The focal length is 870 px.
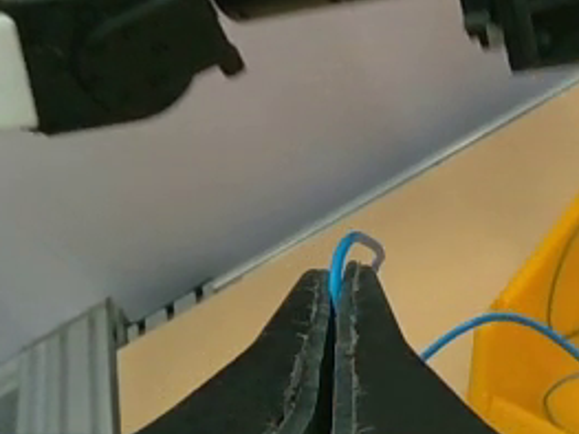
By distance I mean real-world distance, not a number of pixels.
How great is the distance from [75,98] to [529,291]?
0.269 metres

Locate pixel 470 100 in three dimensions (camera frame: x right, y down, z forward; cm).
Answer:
(15.5, -10.0, 73.0)

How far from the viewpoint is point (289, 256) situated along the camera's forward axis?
2.304 ft

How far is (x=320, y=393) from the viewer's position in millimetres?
92

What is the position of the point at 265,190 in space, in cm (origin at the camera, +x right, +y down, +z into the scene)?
(-1.9, -2.3, 74.9)

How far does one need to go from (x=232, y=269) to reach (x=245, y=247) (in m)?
0.023

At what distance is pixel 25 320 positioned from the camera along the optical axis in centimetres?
79.2

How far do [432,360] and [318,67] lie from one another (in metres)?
0.254

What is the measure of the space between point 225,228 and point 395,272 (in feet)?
0.614

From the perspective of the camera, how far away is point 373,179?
0.761 metres

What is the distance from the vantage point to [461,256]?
0.613 meters

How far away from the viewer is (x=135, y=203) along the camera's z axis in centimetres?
73.7

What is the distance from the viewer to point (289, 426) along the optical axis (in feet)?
0.269

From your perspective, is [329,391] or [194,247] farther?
[194,247]

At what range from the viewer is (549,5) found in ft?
0.935

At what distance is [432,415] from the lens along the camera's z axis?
0.083 meters

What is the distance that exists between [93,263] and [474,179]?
1.095 ft

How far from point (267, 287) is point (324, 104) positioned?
0.155 m

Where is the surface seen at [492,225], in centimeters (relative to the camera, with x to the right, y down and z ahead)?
(14.6, 0.6, 61.8)
